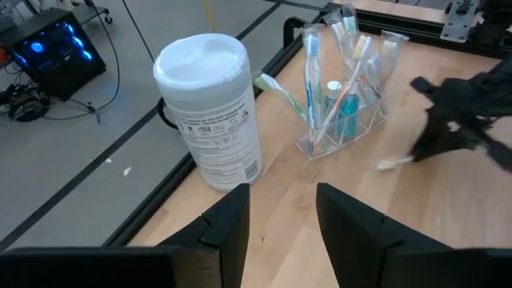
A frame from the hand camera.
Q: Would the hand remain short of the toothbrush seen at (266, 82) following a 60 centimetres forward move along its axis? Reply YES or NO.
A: NO
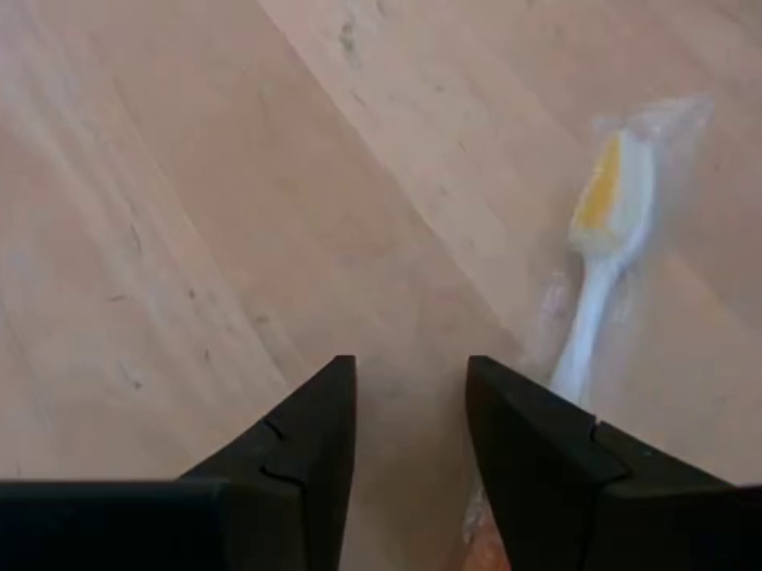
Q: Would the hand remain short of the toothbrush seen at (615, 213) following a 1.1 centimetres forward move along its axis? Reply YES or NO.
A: YES
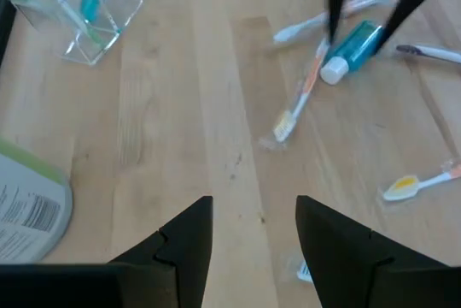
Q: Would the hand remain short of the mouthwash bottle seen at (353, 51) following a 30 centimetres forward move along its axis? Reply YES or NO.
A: NO
